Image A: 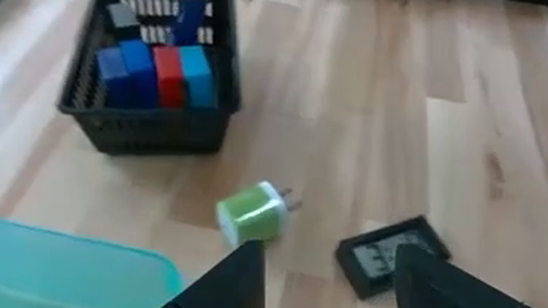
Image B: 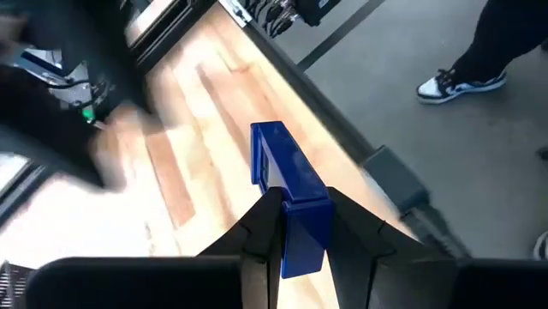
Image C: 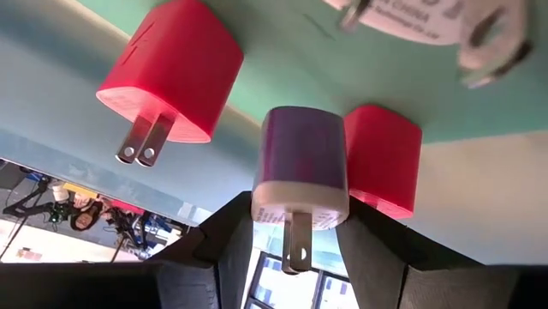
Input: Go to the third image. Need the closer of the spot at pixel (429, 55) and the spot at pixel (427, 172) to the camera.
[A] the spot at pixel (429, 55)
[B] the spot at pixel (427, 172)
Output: A
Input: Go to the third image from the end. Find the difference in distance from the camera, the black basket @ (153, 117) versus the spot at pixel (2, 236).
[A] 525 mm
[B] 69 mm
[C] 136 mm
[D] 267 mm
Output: B
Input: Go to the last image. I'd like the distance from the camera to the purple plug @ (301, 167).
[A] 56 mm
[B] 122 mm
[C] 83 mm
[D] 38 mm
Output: C
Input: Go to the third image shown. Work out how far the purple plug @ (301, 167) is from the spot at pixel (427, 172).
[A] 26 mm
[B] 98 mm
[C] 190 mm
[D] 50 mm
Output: B
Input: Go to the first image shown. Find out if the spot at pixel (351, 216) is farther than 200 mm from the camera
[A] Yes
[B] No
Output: A
